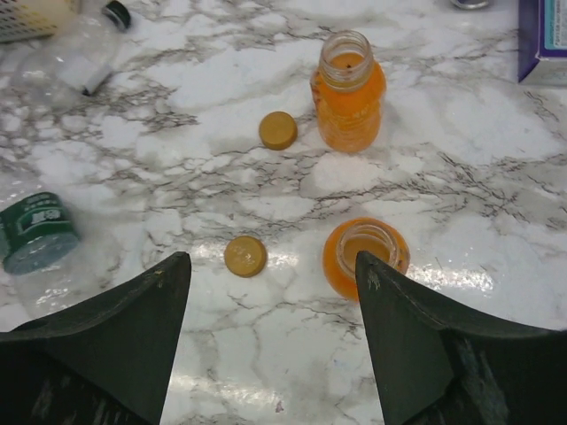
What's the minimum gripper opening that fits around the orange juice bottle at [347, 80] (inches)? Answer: I'd put it at 2.5 inches.
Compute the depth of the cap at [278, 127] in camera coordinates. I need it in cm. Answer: 35.8 centimeters from the camera.
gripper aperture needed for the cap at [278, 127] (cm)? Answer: Looks like 4.0 centimeters.
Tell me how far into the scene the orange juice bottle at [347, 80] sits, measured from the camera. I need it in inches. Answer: The depth is 10.0 inches.
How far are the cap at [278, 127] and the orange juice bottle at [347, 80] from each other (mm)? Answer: The distance is about 117 millimeters.
